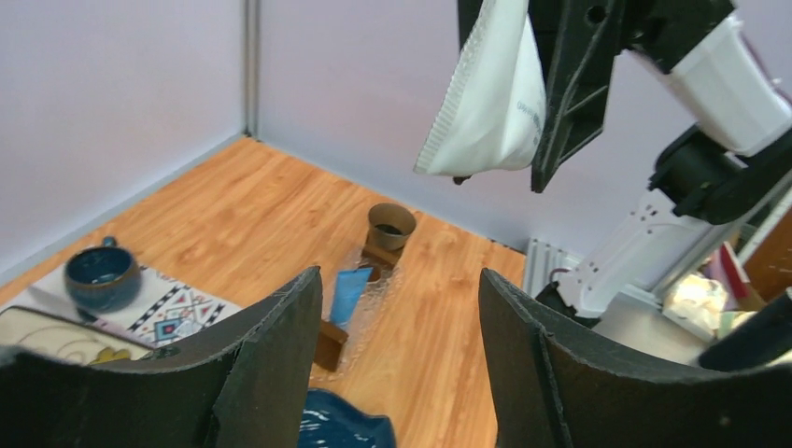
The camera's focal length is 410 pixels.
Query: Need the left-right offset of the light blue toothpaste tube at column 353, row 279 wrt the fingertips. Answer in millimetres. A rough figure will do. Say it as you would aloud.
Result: Left by sixty-two millimetres.
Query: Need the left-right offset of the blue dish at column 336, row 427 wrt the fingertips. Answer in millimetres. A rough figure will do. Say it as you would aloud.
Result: Left by eighty-one millimetres.
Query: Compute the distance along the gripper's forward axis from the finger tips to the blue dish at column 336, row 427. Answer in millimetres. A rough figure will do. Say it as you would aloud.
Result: Forty millimetres.
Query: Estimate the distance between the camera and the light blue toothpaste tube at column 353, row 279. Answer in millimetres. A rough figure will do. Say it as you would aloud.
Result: Five hundred ten millimetres.
